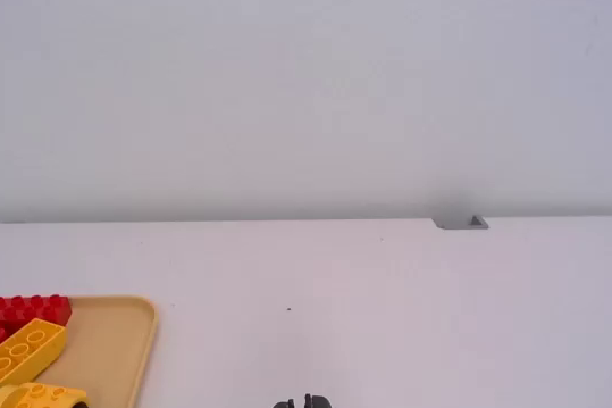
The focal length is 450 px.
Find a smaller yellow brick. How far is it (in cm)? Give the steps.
Pixel: (22, 350)
Opposite edges: (8, 339), (36, 376)
Apparent size = sqrt((36 - 8)**2 + (376 - 339)**2) = 46 px
Physical size ~ 3.6 cm
Depth = focal length * physical size / apparent size = 450 * 3.6 / 46 = 35.2 cm
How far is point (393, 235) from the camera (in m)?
0.532
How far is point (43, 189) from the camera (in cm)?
55.1
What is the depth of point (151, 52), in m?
0.475
